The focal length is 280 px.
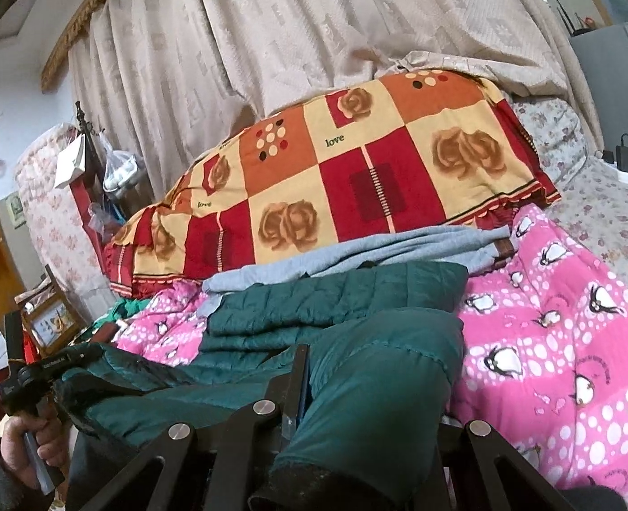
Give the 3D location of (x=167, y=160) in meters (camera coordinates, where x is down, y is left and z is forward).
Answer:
(-0.495, 0.740, 1.215)

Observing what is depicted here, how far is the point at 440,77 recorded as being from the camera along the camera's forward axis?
611 mm

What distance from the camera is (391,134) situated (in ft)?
2.187

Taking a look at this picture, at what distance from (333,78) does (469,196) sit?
666mm

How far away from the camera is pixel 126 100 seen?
114.1cm

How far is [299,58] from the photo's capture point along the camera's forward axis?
0.859 metres

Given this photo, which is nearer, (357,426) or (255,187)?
(357,426)

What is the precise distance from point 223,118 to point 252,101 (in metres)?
0.200

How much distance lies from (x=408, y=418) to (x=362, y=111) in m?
0.795

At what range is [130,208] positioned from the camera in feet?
4.647

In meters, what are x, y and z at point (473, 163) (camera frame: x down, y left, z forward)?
(-0.221, -0.363, 0.541)

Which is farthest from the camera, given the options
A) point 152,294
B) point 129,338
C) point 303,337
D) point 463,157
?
point 152,294

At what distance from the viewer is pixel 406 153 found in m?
0.646

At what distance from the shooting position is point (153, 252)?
0.847 m

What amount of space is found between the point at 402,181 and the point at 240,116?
77.0 centimetres

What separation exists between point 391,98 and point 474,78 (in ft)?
0.823

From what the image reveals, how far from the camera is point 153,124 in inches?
45.74

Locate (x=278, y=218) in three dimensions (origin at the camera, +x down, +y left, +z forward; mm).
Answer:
(-110, 104, 810)

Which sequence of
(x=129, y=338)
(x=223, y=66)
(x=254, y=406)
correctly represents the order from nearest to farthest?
(x=254, y=406)
(x=129, y=338)
(x=223, y=66)

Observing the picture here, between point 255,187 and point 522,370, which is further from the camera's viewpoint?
point 255,187

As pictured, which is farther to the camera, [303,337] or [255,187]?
[255,187]

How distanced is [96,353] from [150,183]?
1318 mm

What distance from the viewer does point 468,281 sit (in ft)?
1.481
